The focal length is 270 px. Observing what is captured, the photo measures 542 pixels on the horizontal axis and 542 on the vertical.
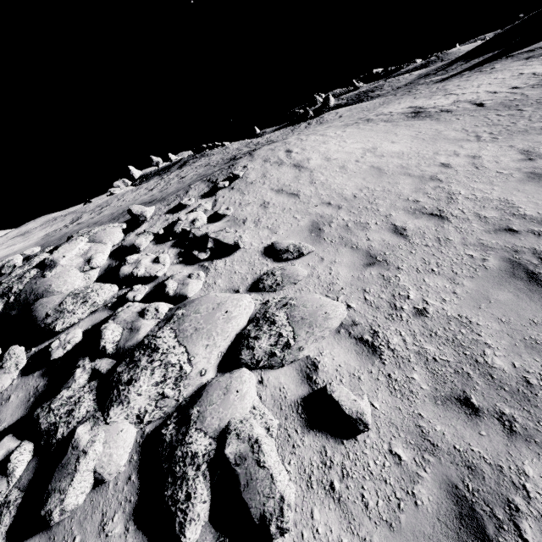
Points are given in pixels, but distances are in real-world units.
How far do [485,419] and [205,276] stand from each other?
5591 mm

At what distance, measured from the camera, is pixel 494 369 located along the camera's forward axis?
12.1ft

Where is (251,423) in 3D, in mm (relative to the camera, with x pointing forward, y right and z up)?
(3676, -270, -2062)

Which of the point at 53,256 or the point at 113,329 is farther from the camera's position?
the point at 53,256

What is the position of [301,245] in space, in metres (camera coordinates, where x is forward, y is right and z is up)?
(6.53, 0.72, 0.62)

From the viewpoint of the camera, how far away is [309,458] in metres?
3.40

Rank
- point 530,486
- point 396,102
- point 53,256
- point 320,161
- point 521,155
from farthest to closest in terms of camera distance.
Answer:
point 396,102 > point 320,161 > point 521,155 > point 53,256 > point 530,486

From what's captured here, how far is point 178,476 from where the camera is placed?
134 inches

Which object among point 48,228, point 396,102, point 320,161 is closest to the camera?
point 320,161

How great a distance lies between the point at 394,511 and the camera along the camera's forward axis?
2.89m

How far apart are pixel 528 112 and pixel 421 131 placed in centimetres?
403

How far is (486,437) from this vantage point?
3148 millimetres

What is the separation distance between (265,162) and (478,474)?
12041mm

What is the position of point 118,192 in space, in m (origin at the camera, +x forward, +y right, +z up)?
(30.84, -17.30, 8.92)

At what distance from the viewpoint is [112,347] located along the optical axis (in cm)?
510

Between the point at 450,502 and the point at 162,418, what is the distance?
3.78m

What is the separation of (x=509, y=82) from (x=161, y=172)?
4320cm

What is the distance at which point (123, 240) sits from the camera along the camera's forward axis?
8.82m

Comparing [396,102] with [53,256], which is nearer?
[53,256]

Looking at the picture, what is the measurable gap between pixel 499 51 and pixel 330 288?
47.4m

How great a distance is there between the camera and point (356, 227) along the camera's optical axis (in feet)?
22.7

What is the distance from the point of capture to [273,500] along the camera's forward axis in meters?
2.95

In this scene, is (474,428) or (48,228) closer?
(474,428)
